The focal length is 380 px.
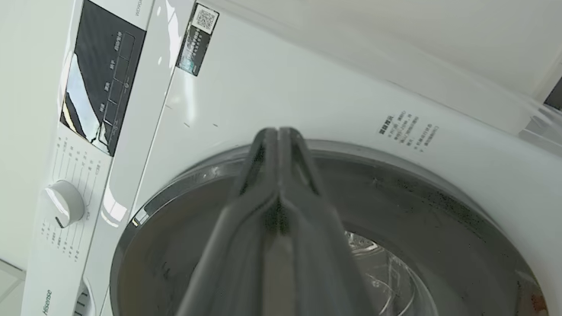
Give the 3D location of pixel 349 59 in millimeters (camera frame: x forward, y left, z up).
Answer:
(474, -87, 128)

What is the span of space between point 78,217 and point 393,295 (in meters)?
0.419

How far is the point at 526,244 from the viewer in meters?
0.394

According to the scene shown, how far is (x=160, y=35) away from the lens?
0.355m

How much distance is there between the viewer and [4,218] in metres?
1.251

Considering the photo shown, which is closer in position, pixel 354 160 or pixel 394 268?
pixel 354 160

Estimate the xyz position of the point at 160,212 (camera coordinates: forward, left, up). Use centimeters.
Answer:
(39.5, 12.6, -5.5)

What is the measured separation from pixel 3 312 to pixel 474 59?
1526 mm

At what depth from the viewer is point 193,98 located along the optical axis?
0.376m

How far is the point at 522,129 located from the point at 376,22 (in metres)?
0.563

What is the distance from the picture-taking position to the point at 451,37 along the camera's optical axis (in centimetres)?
86.0

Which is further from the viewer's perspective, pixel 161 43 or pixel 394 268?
pixel 394 268

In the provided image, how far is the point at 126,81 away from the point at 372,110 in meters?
0.253

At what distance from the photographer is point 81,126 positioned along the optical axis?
427 millimetres

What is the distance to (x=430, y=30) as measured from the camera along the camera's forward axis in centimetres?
86.1

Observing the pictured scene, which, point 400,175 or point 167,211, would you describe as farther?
point 167,211

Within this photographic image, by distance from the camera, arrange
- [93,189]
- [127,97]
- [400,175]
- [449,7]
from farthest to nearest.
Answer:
[449,7], [93,189], [127,97], [400,175]

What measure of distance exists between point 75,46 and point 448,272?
0.461m

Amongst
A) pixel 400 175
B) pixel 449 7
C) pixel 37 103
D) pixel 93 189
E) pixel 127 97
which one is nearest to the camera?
pixel 400 175

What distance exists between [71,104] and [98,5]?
0.123 meters

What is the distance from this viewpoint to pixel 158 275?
460mm

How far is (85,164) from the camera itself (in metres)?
0.444

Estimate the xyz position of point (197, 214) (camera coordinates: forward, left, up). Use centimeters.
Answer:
(40.1, 8.9, -5.8)
